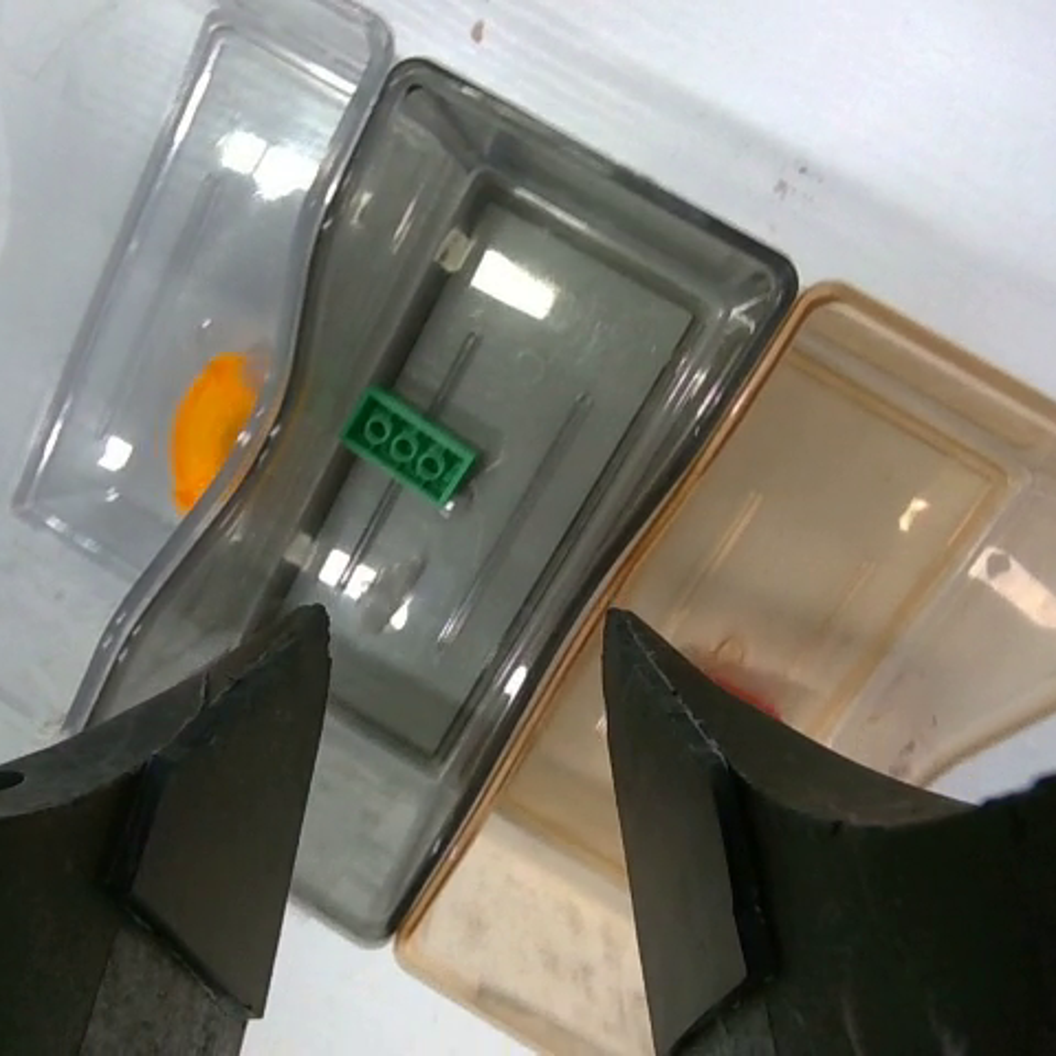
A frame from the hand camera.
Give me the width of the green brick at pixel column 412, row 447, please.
approximately 1.8 cm

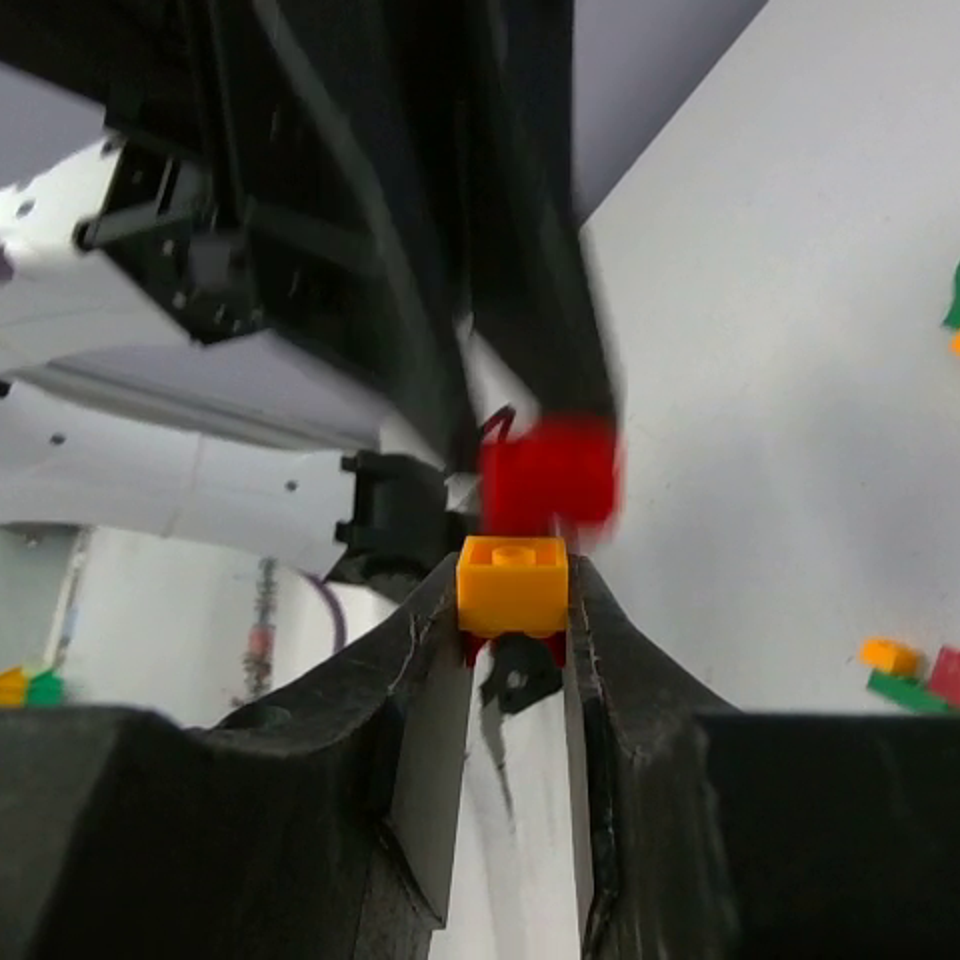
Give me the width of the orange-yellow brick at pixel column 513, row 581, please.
approximately 1.6 cm

